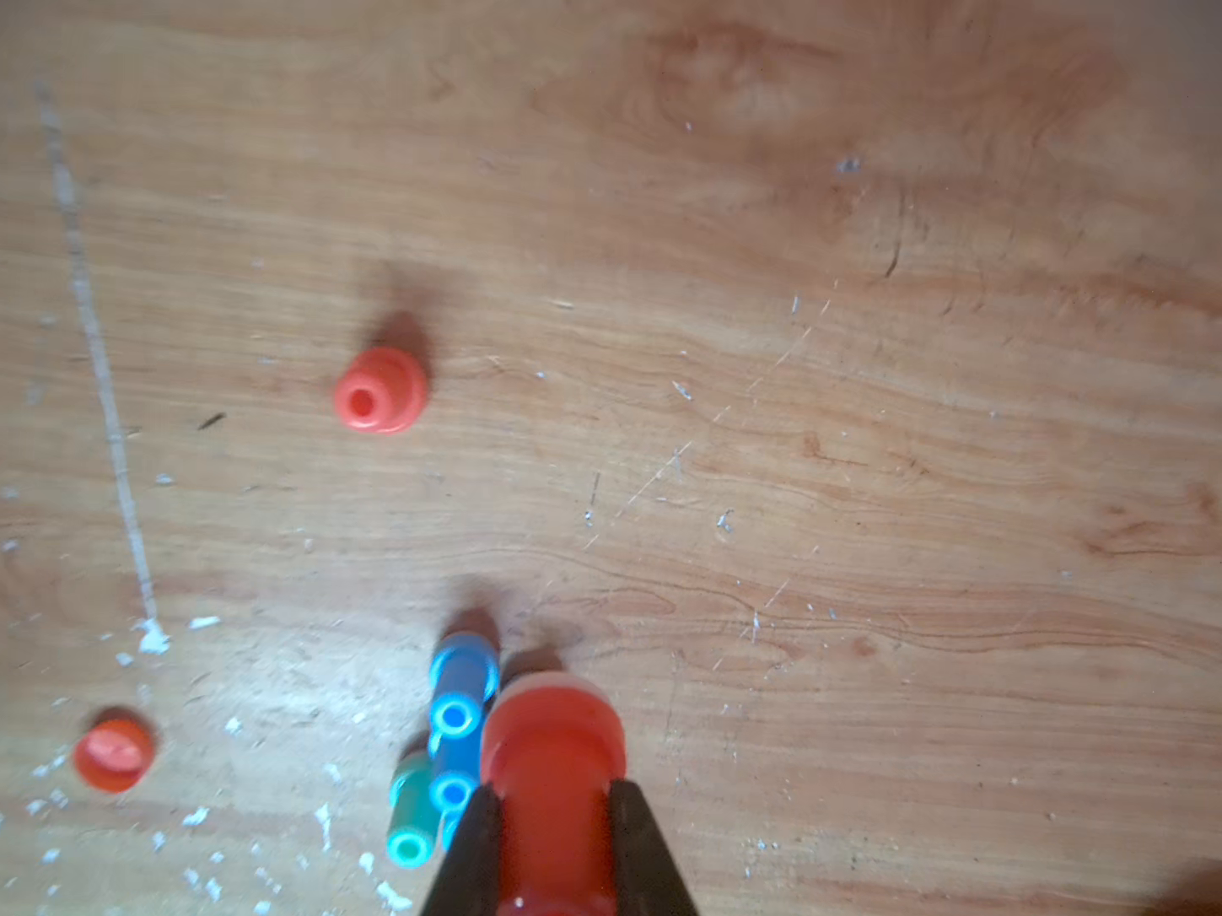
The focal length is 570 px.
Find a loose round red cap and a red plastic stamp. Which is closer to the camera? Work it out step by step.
Loose round red cap: at (112, 755), depth ≈ 21.9 cm
Red plastic stamp: at (549, 735), depth ≈ 9.2 cm
Comparison: 9.2 < 21.9
Closer to the camera: red plastic stamp
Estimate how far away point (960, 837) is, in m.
0.256
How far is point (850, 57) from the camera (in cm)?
18.1
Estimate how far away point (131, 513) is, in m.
0.206
